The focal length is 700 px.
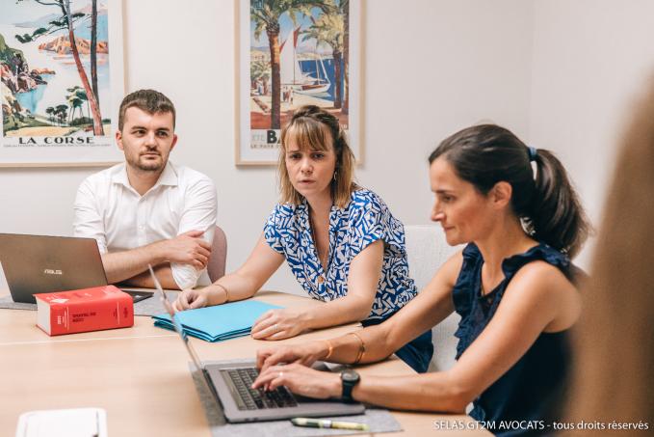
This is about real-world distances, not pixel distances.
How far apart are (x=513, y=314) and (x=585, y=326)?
2.37 ft

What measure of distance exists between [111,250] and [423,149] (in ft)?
5.30

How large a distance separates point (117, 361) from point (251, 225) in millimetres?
1802

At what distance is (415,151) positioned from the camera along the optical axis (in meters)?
3.49

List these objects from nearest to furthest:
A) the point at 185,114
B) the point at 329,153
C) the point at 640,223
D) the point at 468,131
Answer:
1. the point at 640,223
2. the point at 468,131
3. the point at 329,153
4. the point at 185,114

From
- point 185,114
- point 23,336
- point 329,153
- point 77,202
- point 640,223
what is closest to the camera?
point 640,223

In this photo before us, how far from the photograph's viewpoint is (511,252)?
57.1 inches

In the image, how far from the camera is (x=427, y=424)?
1214 mm

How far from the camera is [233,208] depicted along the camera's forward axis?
3.33 m

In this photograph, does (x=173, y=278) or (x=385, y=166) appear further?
(x=385, y=166)

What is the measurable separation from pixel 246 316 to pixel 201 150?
4.99 ft

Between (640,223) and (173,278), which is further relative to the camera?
(173,278)

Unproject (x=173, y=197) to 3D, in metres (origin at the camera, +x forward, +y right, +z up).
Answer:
(2.71, -0.59, 0.08)

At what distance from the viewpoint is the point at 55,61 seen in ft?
10.1

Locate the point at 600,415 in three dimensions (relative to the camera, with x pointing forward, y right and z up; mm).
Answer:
(576, 225, -162)

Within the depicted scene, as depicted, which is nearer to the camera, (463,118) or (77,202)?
(77,202)

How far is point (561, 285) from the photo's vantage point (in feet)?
4.31

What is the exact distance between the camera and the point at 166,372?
59.6 inches

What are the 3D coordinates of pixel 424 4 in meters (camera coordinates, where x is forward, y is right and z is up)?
(3.44, 0.48, 1.05)

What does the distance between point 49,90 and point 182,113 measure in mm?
579

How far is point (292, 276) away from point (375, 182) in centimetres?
62

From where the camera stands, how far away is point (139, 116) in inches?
105

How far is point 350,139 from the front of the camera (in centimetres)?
340
